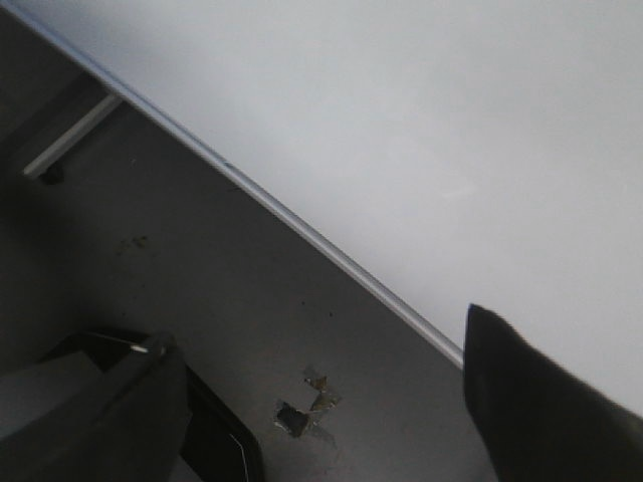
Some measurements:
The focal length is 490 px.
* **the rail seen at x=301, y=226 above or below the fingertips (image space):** above
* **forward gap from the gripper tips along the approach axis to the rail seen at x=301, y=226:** 35 cm
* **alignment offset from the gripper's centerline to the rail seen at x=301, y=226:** 2 cm to the left, 9 cm down
